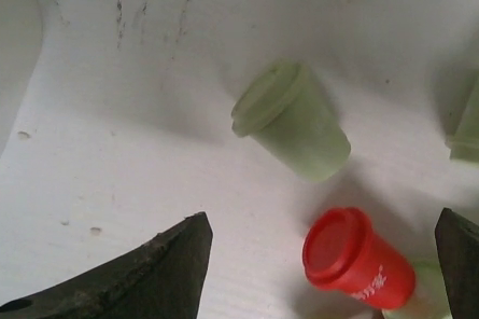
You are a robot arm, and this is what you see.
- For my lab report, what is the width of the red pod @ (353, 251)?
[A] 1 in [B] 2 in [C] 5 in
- A
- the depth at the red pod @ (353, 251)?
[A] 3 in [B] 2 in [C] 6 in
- C
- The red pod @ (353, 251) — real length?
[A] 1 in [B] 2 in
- B
